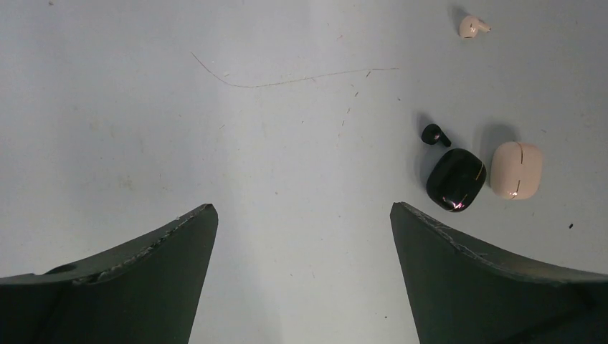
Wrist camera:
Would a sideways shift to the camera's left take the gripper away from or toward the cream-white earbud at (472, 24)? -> Away from.
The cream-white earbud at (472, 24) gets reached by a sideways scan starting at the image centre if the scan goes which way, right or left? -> Right.
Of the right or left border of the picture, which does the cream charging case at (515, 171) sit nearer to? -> Right.
